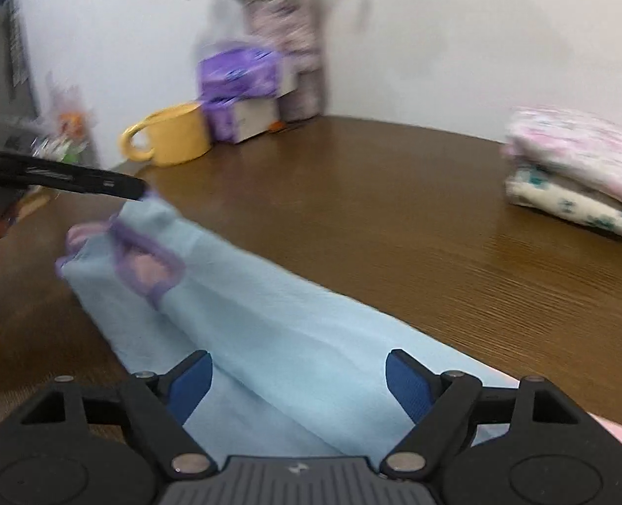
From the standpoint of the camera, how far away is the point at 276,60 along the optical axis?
0.503 meters

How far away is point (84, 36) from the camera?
117.2 cm

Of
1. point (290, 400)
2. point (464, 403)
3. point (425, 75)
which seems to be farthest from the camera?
point (425, 75)

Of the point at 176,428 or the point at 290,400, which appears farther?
the point at 290,400

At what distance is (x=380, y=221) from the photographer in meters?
0.336

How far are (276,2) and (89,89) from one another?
4.216ft

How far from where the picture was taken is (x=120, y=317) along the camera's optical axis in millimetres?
243

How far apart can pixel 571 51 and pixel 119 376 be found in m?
0.669

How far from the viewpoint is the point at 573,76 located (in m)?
0.406

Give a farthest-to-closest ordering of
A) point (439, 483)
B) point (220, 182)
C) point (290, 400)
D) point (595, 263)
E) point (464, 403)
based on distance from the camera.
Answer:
1. point (220, 182)
2. point (595, 263)
3. point (290, 400)
4. point (464, 403)
5. point (439, 483)

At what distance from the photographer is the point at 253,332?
22.2 centimetres

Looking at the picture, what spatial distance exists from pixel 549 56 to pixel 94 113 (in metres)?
1.723

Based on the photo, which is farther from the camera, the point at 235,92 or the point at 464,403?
the point at 235,92

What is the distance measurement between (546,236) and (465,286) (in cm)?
12.5

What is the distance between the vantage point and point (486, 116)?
0.533 m

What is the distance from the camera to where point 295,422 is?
0.171m

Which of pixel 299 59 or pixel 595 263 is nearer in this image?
pixel 595 263

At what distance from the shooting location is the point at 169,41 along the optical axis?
2.935 ft

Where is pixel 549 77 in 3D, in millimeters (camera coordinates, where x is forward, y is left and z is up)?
(433, -369, 273)

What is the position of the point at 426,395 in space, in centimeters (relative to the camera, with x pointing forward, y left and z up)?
(9.5, -3.3, -4.0)

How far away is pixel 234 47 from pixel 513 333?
22.22 inches

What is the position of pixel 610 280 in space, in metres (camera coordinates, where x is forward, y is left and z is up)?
(0.237, -0.258, -0.020)

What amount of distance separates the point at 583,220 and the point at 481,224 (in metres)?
0.115
